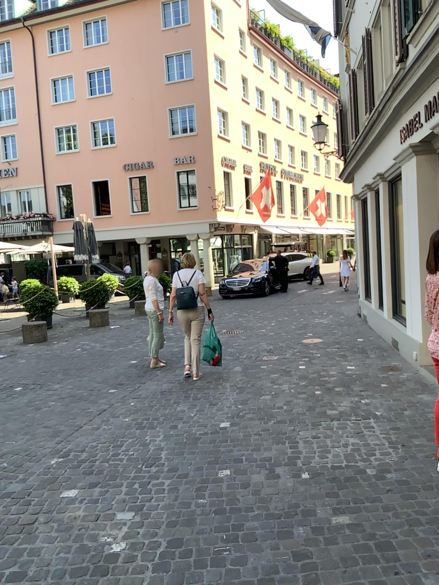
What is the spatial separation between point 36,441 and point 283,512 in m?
2.55

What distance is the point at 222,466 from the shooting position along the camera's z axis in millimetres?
3617

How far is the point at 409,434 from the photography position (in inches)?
155

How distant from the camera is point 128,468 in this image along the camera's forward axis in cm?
372

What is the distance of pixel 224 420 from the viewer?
4609 mm

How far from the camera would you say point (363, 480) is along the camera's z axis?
3217mm

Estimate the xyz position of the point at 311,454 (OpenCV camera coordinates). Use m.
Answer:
(0.68, 1.24, 3.68)

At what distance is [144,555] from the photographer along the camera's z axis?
261 cm

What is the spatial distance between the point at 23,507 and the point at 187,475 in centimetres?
111

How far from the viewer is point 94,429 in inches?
183

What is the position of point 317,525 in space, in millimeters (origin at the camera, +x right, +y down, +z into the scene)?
(545, 1313, 2730)

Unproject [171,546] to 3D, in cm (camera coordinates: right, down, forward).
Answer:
(-27, 140, 267)

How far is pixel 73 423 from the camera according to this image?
488cm

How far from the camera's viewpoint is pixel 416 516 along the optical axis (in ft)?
9.00
